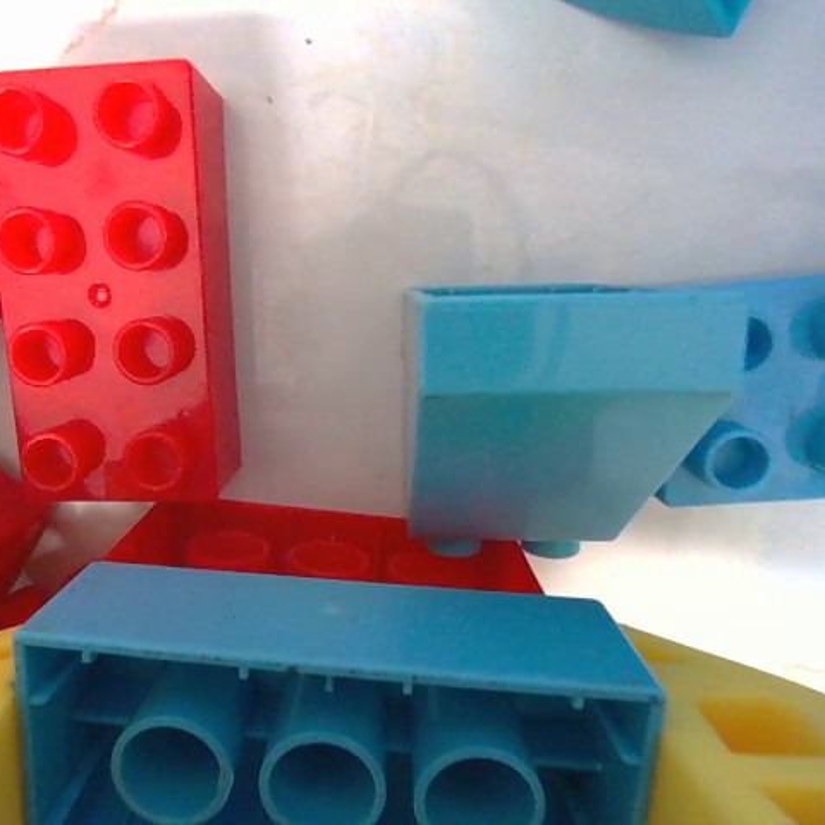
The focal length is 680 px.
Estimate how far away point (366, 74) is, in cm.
10.7
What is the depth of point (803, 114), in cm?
10.2
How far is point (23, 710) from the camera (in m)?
0.068
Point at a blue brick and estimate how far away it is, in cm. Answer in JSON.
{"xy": [561, 399], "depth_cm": 7.0}
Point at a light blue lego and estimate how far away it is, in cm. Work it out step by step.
Pixel: (186, 695)
Edge pixels: (18, 693), (662, 693)
Size in the image = 662 - 18 = 644 px
Real size: about 6.3 cm
Depth = focal length * real size / size in the image = 680 * 6.3 / 644 = 6.7 cm
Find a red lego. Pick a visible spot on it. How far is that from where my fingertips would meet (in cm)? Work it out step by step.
Where the fingertips would meet: at (324, 654), depth: about 9.4 cm
Red lego: at (105, 162), depth: about 9.5 cm
Ahead = object depth - fingertip depth = 9.5 - 9.4 = 0.1 cm
Right of the fingertips: about -3.1 cm
Down from the fingertips: about -6.9 cm
Straight-line distance = sqrt(ahead^2 + right^2 + down^2) = sqrt(0.1^2 + (-3.1)^2 + (-6.9)^2) = 7.6 cm
